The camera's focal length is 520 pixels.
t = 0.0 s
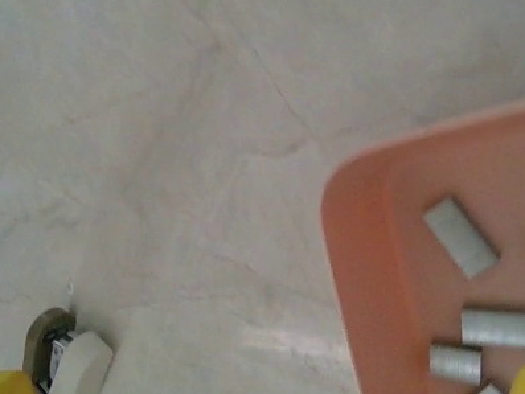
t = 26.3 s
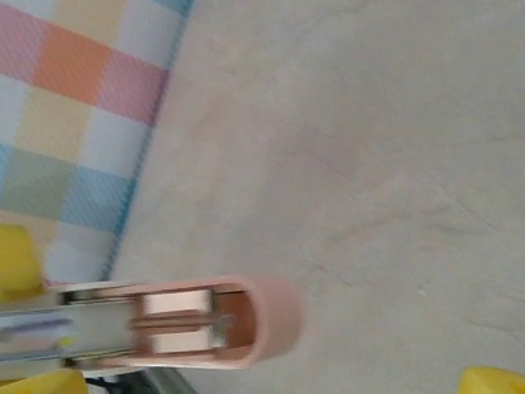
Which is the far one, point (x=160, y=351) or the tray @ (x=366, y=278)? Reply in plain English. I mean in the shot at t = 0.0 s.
Point (x=160, y=351) is more distant.

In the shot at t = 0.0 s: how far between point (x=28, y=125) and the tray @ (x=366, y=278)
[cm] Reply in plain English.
My estimate is 20.8 cm.

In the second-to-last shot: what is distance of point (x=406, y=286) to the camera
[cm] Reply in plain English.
Maybe 19.5 cm.

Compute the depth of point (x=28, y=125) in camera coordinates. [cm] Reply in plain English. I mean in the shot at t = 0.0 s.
I'd say 28.5 cm.

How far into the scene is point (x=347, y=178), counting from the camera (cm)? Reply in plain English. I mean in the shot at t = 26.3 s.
Point (x=347, y=178) sits about 37.3 cm away.

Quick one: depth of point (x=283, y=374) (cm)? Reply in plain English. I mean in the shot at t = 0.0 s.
About 22.9 cm from the camera.

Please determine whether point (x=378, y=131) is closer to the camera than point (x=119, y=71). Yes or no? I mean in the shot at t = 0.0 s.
Yes.

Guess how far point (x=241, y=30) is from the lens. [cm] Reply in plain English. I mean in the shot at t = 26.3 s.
57.5 cm, roughly.

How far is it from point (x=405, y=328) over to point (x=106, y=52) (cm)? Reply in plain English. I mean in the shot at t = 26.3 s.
approx 60.8 cm

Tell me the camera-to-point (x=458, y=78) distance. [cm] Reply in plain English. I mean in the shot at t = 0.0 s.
It's roughly 17.5 cm from the lens.

